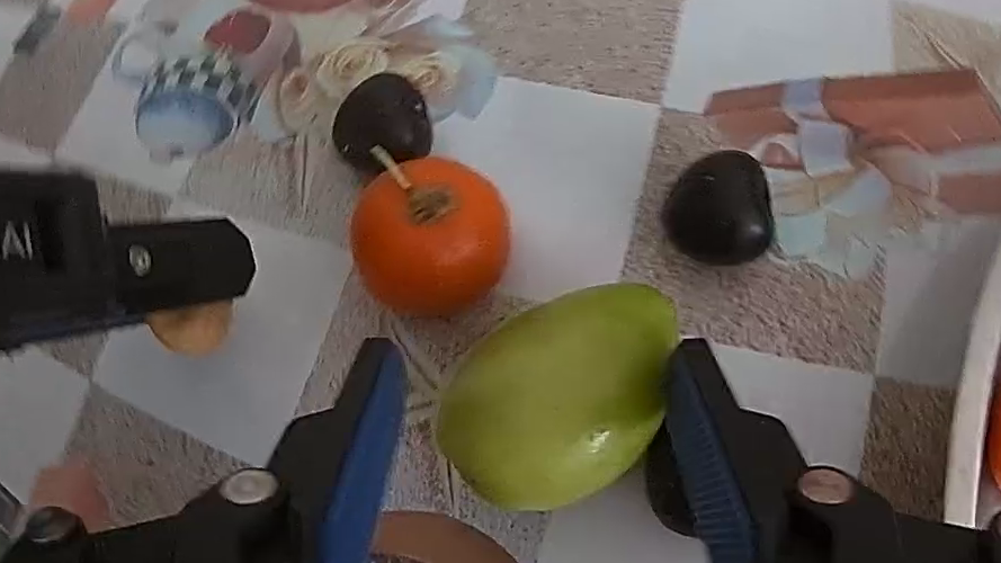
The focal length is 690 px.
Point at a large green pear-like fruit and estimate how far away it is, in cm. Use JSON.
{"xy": [554, 403], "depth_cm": 11.4}
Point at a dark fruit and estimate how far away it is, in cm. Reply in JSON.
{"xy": [716, 211], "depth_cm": 14.7}
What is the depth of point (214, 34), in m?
0.221
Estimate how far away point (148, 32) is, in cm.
22.7
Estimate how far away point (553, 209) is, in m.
0.175
